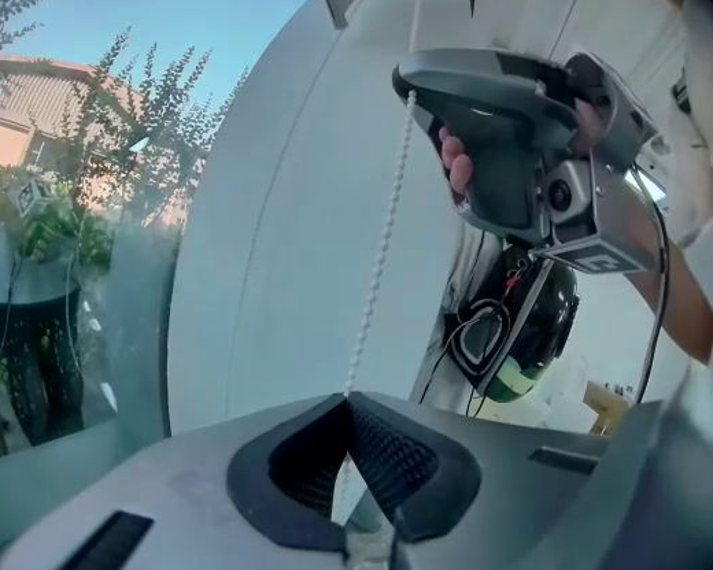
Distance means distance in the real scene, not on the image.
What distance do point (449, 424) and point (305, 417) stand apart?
0.055 meters

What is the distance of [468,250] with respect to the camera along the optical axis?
52.1 cm

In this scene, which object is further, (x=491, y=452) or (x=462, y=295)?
(x=462, y=295)

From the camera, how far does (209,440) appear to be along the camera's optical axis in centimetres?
4.9

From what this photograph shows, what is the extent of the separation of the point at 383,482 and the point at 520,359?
0.524m

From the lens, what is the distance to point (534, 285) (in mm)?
420

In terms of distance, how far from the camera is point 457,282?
0.532 metres

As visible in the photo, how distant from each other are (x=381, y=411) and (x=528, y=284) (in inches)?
21.33

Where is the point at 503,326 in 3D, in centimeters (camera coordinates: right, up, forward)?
(36.0, -9.8, 44.7)

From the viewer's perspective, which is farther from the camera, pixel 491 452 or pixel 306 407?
pixel 306 407

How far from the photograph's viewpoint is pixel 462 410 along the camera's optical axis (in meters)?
0.544

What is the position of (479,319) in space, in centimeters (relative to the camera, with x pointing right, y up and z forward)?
(31.9, -8.8, 49.6)

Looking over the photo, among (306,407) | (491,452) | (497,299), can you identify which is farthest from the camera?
(497,299)

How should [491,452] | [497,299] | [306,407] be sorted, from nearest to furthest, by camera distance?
[491,452] < [306,407] < [497,299]

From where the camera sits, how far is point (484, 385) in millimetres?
467

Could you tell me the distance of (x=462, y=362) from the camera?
52.7 cm

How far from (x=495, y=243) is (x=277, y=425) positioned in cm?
64.1

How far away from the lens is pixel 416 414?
73mm

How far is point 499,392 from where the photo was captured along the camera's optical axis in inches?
17.66

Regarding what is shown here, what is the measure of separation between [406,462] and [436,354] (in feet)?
1.918

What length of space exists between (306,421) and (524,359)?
560 mm

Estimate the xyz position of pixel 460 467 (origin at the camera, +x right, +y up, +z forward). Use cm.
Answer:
(3.0, -5.0, 4.3)
